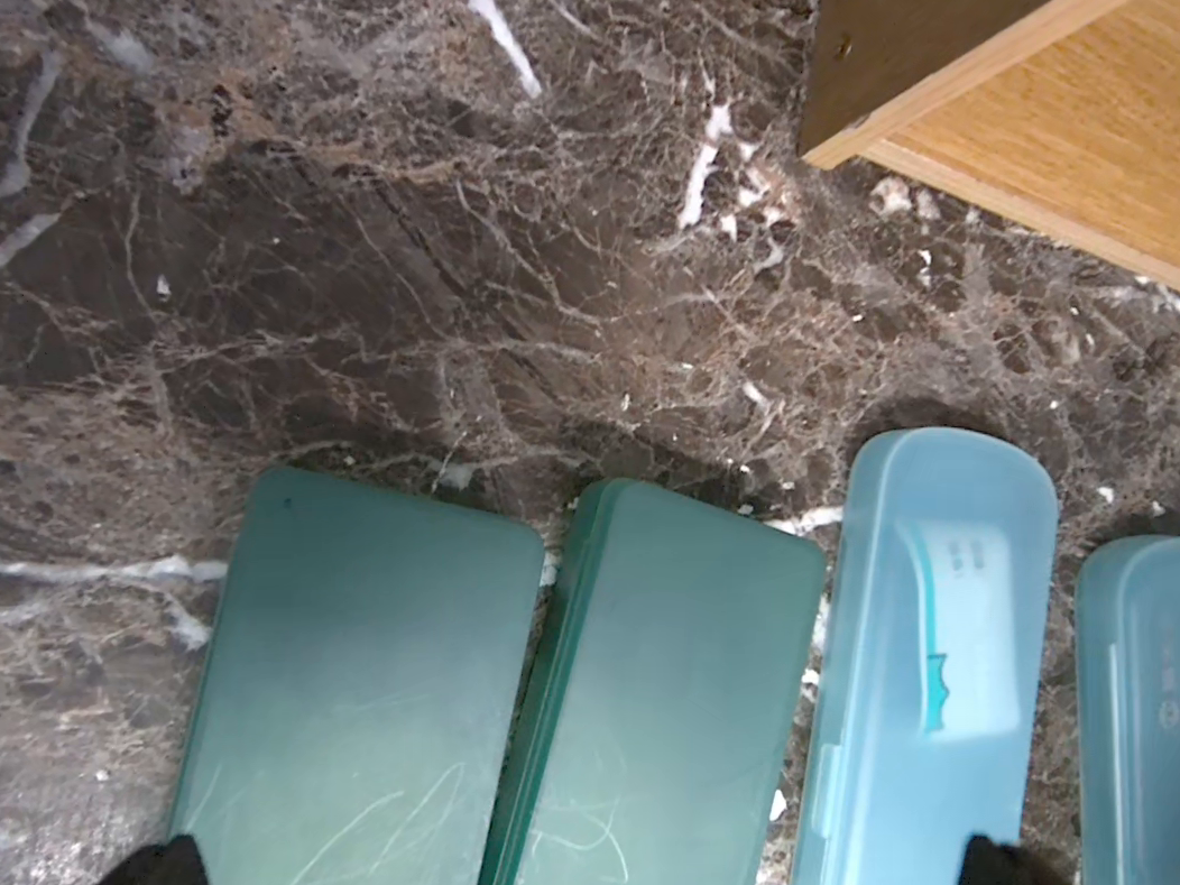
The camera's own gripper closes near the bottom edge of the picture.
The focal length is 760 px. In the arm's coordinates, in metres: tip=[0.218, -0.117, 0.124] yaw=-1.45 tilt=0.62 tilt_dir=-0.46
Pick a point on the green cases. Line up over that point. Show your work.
Green cases: pixel (353, 766)
Spot straight below the gripper: (463, 701)
Offset right in the image ≈ -0.025 m
Offset up in the image ≈ -0.011 m
Image right, in the arm's axes = (cos(yaw), sin(yaw)) = (cos(-1.45), sin(-1.45)) = (0.121, -0.993)
Image up, in the arm's axes = (-sin(yaw), cos(yaw)) = (0.993, 0.121)
Move = offset right × image right + offset up × image up = -0.025 × (0.121, -0.993) + (-0.011) × (0.993, 0.121) = (-0.014, 0.023) m
New position = tip + move = (0.218, -0.117) + (-0.014, 0.023) = (0.204, -0.094) m
Distance to move = √((-0.014)² + 0.023²) = 0.027 m
Lined up already (within 0.02 m)? 0.027 ≥ 0.02, so no
